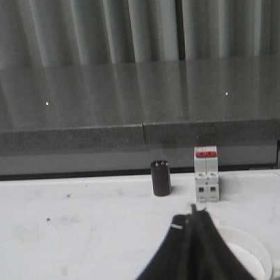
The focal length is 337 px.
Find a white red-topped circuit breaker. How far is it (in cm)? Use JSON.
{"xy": [206, 174], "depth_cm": 50.5}
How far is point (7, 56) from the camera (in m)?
1.172
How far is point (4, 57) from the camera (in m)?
1.169
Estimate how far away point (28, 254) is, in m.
0.433
